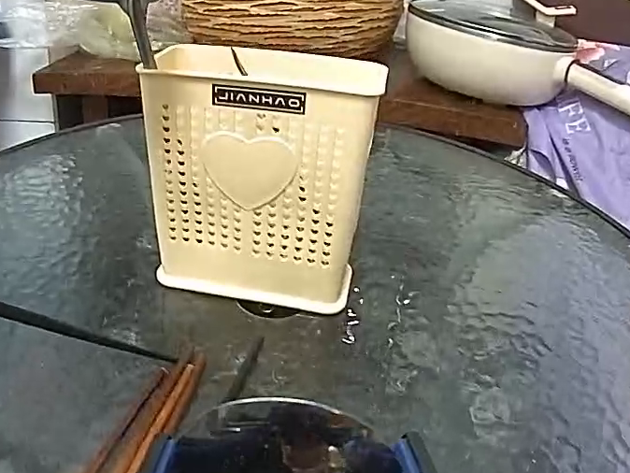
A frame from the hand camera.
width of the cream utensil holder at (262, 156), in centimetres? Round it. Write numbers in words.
Fourteen centimetres.

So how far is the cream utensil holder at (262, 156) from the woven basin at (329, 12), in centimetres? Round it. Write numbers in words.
Fifty-eight centimetres.

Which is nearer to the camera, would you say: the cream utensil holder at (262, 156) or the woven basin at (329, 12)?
The cream utensil holder.

